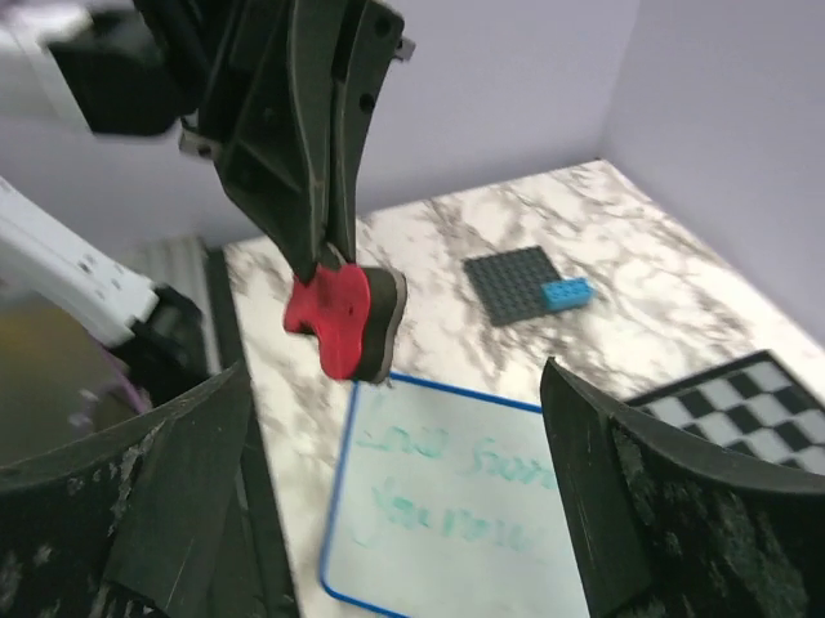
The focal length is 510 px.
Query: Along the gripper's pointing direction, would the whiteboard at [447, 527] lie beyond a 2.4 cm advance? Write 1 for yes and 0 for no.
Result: 1
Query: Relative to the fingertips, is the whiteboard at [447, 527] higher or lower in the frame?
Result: lower
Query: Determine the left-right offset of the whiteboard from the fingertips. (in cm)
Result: right by 3.3
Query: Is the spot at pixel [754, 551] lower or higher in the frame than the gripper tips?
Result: lower
